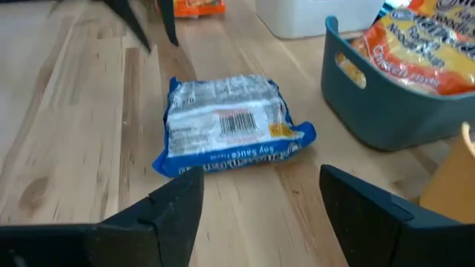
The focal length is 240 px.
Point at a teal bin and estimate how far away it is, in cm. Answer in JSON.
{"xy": [396, 118], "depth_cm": 18.8}
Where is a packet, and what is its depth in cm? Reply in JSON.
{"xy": [231, 130], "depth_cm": 20.7}
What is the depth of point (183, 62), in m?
0.326
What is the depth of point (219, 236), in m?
0.175
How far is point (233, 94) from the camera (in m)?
0.235
